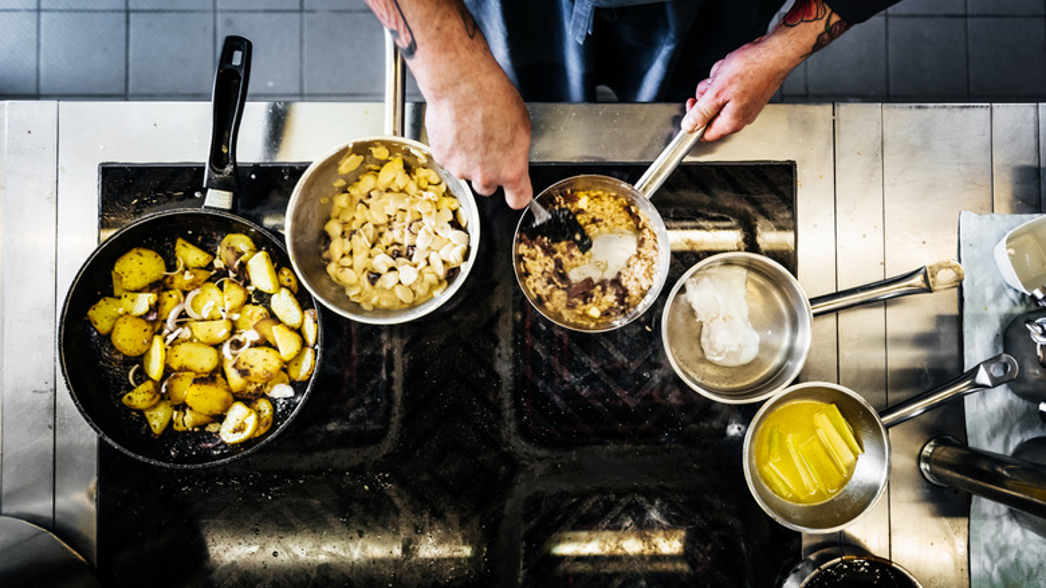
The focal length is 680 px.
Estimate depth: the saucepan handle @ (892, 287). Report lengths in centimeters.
About 68.4 cm.
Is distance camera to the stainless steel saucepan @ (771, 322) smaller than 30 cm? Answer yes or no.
No.
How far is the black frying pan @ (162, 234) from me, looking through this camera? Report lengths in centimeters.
About 72.0 cm.
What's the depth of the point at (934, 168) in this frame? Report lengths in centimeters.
About 77.6 cm.
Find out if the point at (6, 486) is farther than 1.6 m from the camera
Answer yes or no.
No.
